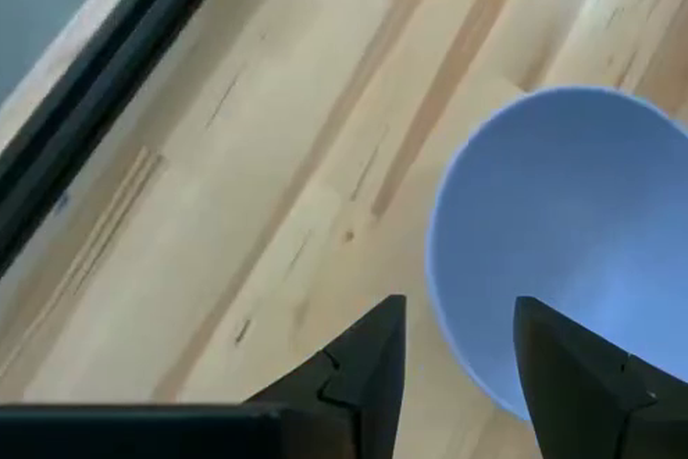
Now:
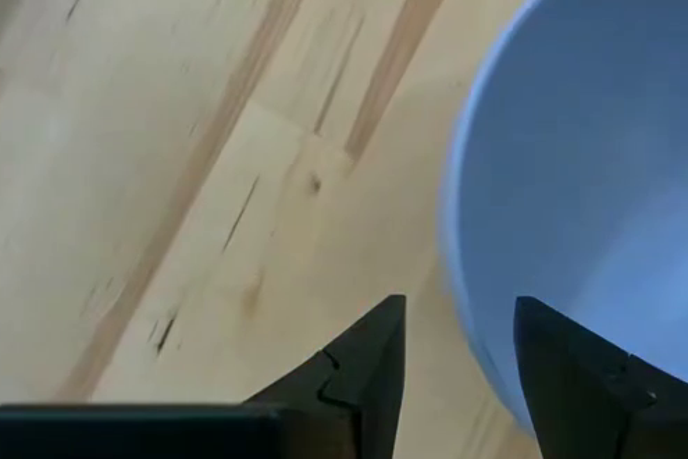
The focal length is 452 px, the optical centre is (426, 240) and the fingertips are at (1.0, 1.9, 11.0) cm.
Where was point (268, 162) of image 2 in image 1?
[319, 219]
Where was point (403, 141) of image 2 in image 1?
[411, 206]
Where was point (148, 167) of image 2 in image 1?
[243, 220]
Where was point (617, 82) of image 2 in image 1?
[555, 170]
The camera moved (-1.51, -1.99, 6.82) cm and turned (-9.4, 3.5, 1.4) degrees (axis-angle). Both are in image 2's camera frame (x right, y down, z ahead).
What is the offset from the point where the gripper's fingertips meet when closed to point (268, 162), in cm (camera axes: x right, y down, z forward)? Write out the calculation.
Same point in image 1: (319, 219)
Lens distortion: small
Without the rotation = (319, 219) rotated by (9.4, -3.5, -1.4) degrees = (285, 146)
Disparity in x = 285 - 268 = 17 px
Pixels from centre = 285 - 426 = -141 px
Depth = (focal length * move right - pixels from centre * move ahead) / disparity = (452 * (-1.51) - (-141) * 6.82) / 17 = (-682.52 - (-961.62)) / 17 = 279.1 / 17 = 16.4 cm
Right of the camera = (x - centre x) * depth / focal length = (268 - 426) * 16.4 / 452 = -5.7 cm
Down from the camera = (y - centre y) * depth / focal length = (162 - 240) * 16.4 / 452 = -2.8 cm
From the fingertips = (right, down, depth) - fingertips = (-5.7, -2.8, 16.4) - (1.0, 1.9, 11.0) = (-6.7, -4.7, 5.4) cm
Would closing now pinch that exact spot? no
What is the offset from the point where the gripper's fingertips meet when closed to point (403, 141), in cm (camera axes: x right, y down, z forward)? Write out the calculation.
Same point in image 1: (411, 206)
Lens distortion: small
Without the rotation = (411, 206) rotated by (9.4, -3.5, -1.4) degrees = (381, 130)
Disparity in x = 381 - 403 = -22 px
Pixels from centre = 381 - 426 = -45 px
Depth = (focal length * move right - pixels from centre * move ahead) / disparity = (452 * (-1.51) - (-45) * 6.82) / (-22) = (-682.52 - (-306.9)) / (-22) = -375.62 / (-22) = 17.1 cm
Right of the camera = (x - centre x) * depth / focal length = (403 - 426) * 17.1 / 452 = -0.9 cm
Down from the camera = (y - centre y) * depth / focal length = (141 - 240) * 17.1 / 452 = -3.7 cm
From the fingertips = (right, down, depth) - fingertips = (-0.9, -3.7, 17.1) - (1.0, 1.9, 11.0) = (-1.9, -5.6, 6.1) cm
Would closing now pinch that exact spot? no
